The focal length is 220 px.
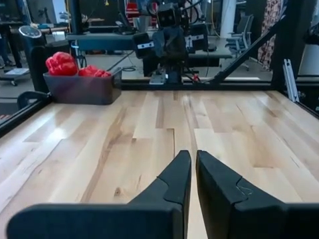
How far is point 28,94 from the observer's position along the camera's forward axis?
24.13 inches

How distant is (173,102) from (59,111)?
1.007ft

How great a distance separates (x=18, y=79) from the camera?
3837 millimetres

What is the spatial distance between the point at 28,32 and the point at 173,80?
1.159 m

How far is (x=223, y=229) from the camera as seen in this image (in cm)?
6.3

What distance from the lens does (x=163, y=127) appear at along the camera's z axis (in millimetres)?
491

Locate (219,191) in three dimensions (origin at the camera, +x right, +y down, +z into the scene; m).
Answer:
(0.019, 0.022, 0.065)

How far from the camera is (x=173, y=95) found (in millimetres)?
680

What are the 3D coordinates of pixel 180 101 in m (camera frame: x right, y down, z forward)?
(0.062, -0.052, 0.631)

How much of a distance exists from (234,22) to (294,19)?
4.481 m

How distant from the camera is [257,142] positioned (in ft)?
1.379

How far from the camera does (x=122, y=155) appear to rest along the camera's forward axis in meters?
0.393

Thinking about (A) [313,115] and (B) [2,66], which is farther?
(B) [2,66]

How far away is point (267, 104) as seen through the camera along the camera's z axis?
60.7 cm

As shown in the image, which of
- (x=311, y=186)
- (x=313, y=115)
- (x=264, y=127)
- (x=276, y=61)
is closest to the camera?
(x=311, y=186)

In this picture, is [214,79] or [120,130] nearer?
[120,130]

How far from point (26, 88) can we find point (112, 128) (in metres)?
3.551
